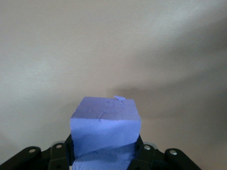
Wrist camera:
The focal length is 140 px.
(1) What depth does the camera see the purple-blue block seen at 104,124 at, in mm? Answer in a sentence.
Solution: The purple-blue block seen at 104,124 lies at roughly 120 mm from the camera.
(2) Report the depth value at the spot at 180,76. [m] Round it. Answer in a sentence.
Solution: The spot at 180,76 has a depth from the camera of 0.23 m.
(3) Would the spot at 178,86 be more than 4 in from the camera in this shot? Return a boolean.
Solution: true
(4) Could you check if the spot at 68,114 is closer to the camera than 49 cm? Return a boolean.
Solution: true
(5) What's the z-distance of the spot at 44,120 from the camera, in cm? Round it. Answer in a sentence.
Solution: The spot at 44,120 is at a depth of 25 cm.
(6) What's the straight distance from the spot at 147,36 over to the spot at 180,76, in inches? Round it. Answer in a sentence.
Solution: A straight line from the spot at 147,36 to the spot at 180,76 would be 3 in long.
